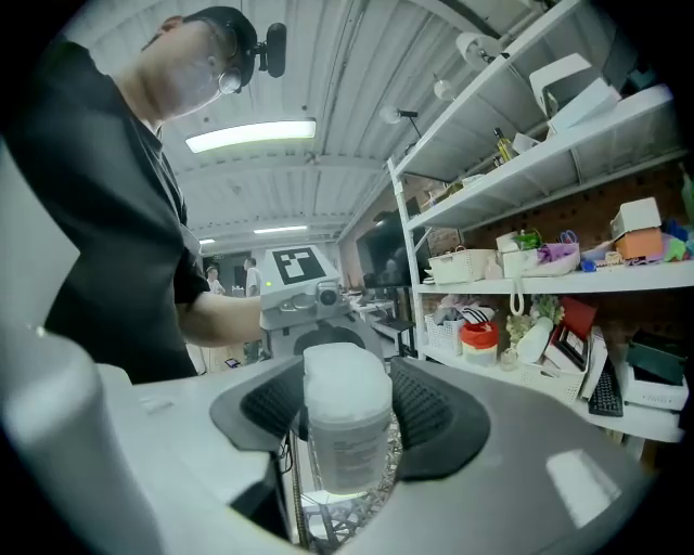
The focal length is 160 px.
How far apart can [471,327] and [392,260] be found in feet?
3.174

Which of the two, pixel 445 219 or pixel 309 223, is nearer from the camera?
pixel 445 219

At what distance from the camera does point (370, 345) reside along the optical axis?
0.535ft

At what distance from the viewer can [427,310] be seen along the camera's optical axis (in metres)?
1.807

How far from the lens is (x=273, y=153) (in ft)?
5.522

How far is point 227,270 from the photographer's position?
13.532ft

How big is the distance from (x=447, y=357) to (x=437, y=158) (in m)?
1.226

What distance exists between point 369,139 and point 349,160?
0.403 metres

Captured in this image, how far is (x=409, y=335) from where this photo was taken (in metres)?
1.590

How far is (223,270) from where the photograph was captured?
161.45 inches

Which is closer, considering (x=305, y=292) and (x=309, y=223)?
(x=305, y=292)

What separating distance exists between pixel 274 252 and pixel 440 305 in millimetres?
1099

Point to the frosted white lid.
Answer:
[345,374]

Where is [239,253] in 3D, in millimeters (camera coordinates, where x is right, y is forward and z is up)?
(-3118, 4243, 679)

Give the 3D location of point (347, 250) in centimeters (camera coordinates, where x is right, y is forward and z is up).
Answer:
(3.3, 455.4, 71.7)

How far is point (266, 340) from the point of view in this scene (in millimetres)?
158

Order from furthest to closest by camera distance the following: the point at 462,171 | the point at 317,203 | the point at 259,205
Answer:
the point at 317,203 > the point at 259,205 > the point at 462,171

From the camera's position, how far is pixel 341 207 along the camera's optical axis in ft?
11.798
